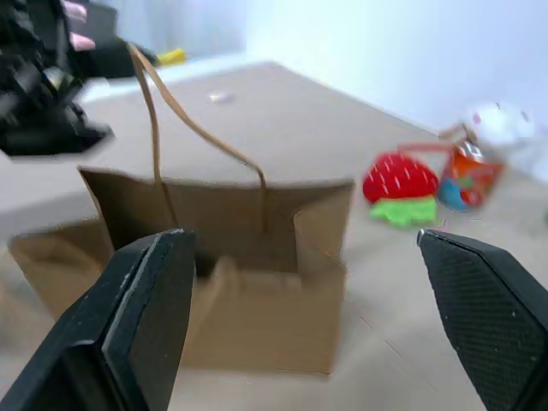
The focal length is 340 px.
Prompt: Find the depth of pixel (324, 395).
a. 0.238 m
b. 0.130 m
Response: a

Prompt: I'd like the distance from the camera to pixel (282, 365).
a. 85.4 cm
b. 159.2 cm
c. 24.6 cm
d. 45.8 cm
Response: c

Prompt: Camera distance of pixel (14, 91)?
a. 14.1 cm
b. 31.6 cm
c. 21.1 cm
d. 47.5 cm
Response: c

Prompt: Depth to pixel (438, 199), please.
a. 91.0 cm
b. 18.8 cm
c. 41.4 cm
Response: c

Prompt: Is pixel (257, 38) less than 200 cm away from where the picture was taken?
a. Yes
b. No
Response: a

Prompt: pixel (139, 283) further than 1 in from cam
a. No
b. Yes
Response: b

